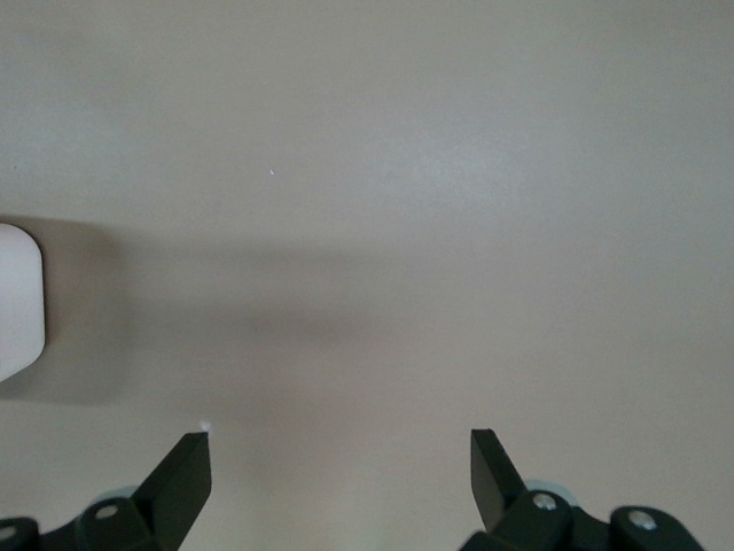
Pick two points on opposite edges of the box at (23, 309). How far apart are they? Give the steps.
Physical size ≈ 17.8 cm
Edge pixels: (23, 230), (23, 369)
Apparent size = 369 − 230 = 139 px
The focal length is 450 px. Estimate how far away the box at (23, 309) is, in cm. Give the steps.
Depth = focal length × physical size / apparent size = 450 × 17.8 / 139 = 57.6 cm
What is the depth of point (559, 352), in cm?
59.3
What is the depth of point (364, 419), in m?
0.61
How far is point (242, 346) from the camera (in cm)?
60.2
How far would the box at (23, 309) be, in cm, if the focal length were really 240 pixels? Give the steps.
Depth = focal length × physical size / apparent size = 240 × 17.8 / 139 = 30.7 cm
